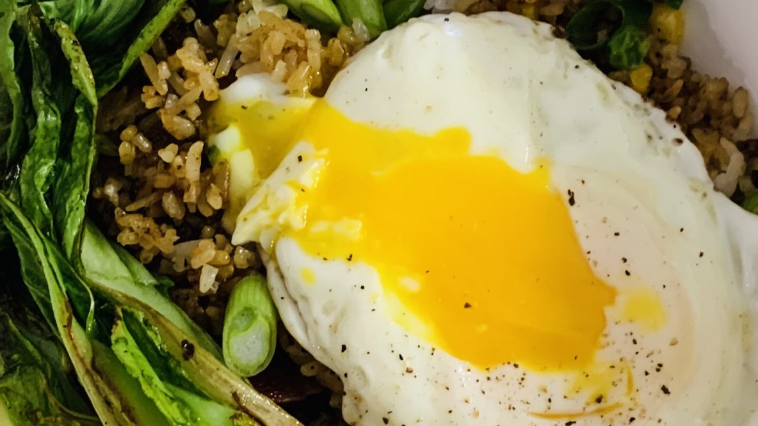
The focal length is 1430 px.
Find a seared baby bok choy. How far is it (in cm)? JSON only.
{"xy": [114, 364], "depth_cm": 21.7}
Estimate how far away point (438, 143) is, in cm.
22.7
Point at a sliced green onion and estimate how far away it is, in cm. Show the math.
Pixel: (248, 326)
Opposite edges: (245, 375), (253, 274)
Apparent size = √((253 − 245)² + (375 − 274)²) = 101 px
Actual size ≈ 1.6 cm
Distance from the camera = focal length × actual size ÷ apparent size = 1430 × 1.6 ÷ 101 = 22.7 cm
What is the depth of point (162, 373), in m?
0.218
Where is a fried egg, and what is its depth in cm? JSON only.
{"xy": [532, 323], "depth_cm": 22.7}
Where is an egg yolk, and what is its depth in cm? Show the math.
Pixel: (445, 236)
Opposite edges: (242, 115), (599, 334)
Apparent size = √((599 − 242)² + (334 − 115)²) = 419 px
Actual size ≈ 6.7 cm
Distance from the camera = focal length × actual size ÷ apparent size = 1430 × 6.7 ÷ 419 = 22.9 cm
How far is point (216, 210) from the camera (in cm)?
23.1
